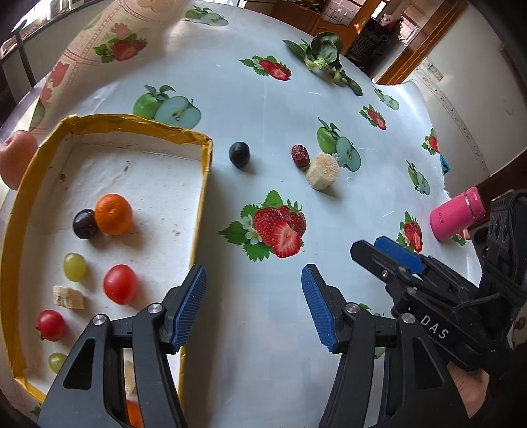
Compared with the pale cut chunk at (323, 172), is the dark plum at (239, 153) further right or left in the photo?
left
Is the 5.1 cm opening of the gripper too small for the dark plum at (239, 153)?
no
